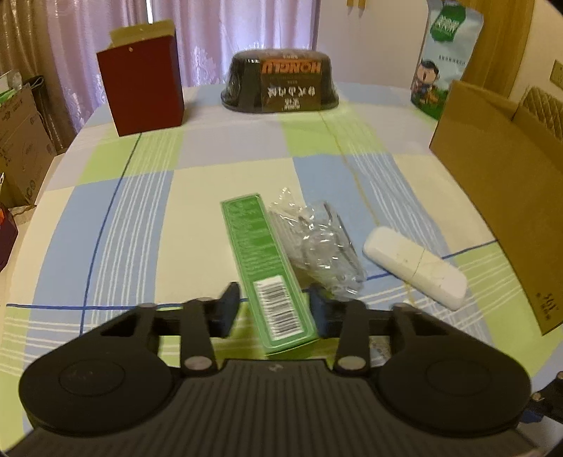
the long green box at 267,260 to the black wrapped bowl at 282,81 straight line	31.8 cm
lens-to-white dongle distance	20.4 cm
the black wrapped bowl vs the dark red box at 141,91 nearer camera	The dark red box
3D distance between the dark red box at 141,91 and the green-white bag at 443,60	53.1 cm
width (the long green box at 267,260)	3.2 cm
deeper of the green-white bag and the long green box at 267,260	The green-white bag
